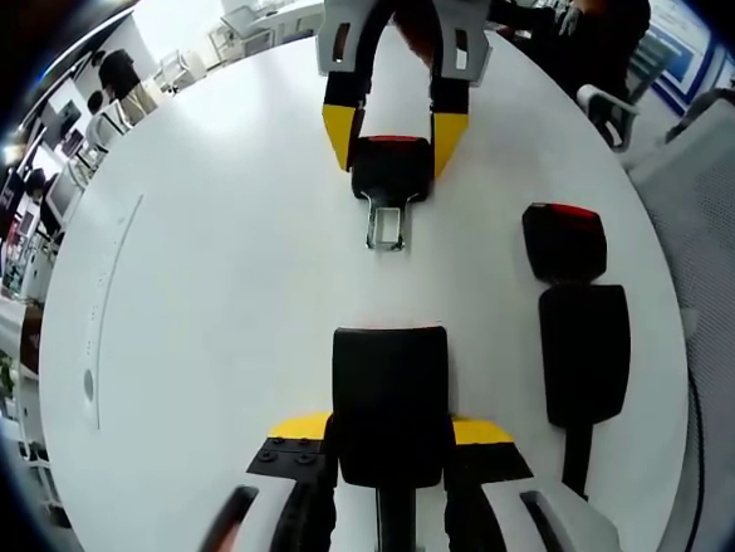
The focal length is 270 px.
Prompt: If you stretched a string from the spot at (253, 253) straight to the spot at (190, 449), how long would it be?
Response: Approximately 14.5cm.

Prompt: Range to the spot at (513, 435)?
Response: Approximately 10.4cm.

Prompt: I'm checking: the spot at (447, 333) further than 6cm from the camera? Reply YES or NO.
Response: YES

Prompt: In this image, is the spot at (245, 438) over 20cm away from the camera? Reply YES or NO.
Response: NO

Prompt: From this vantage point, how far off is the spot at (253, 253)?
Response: The spot at (253, 253) sits about 16.8cm away.

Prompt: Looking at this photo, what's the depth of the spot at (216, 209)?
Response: 19.4cm, roughly.

